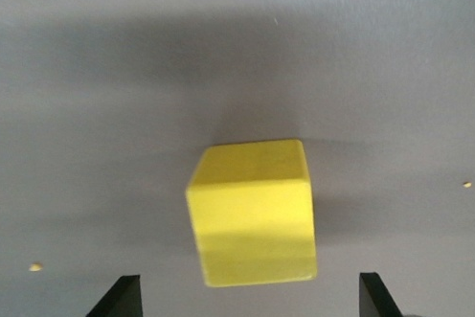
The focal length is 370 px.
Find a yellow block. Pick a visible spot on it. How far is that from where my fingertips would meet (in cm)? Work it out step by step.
Where the fingertips would meet: pixel (250, 281), depth ≈ 16.4 cm
Yellow block: pixel (254, 214), depth ≈ 15.7 cm
Ahead = object depth − fingertip depth = 15.7 − 16.4 = -0.7 cm
Right of the fingertips ≈ 0.2 cm
Down from the fingertips ≈ -3.1 cm
Straight-line distance = √(ahead² + right² + down²) = √((-0.7)² + 0.2² + (-3.1)²) = 3.2 cm
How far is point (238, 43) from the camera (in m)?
0.18
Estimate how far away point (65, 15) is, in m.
0.17
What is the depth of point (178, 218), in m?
0.21
